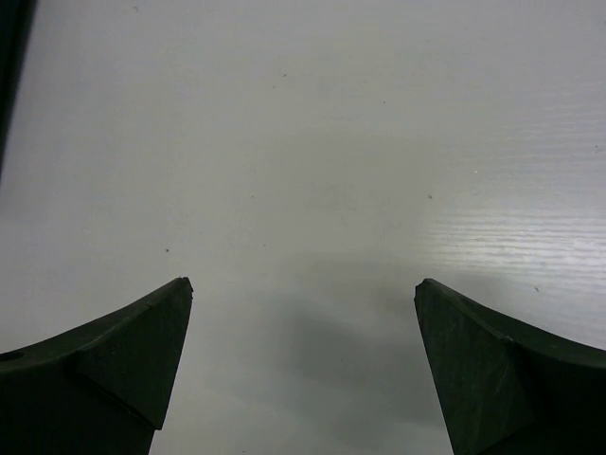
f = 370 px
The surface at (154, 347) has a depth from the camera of 11.2cm.
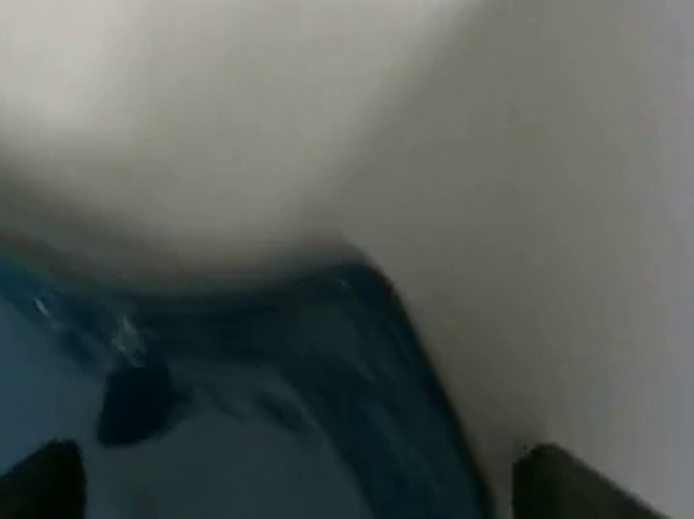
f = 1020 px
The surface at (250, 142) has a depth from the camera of 13.7cm.
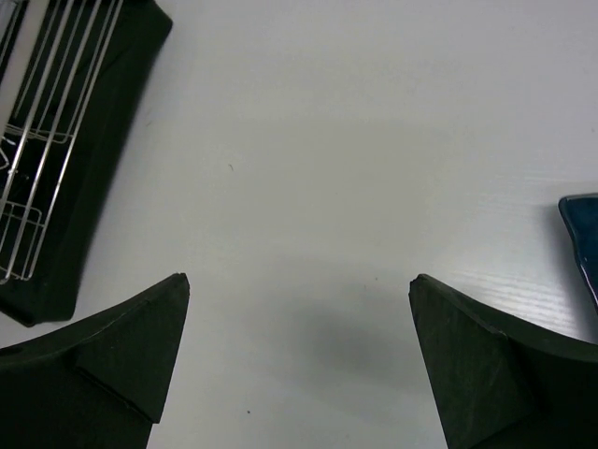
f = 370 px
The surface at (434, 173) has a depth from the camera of 30.6cm.
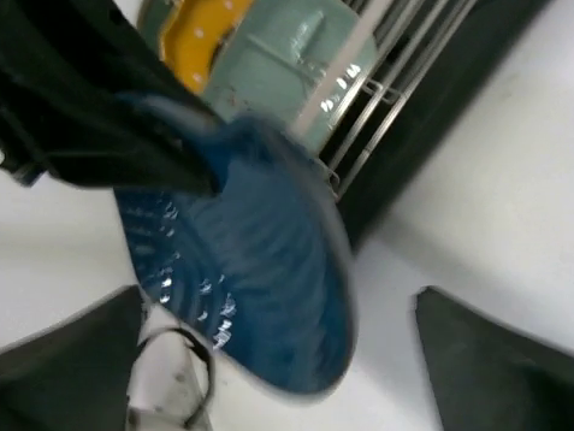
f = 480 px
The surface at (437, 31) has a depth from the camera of 41.5cm.
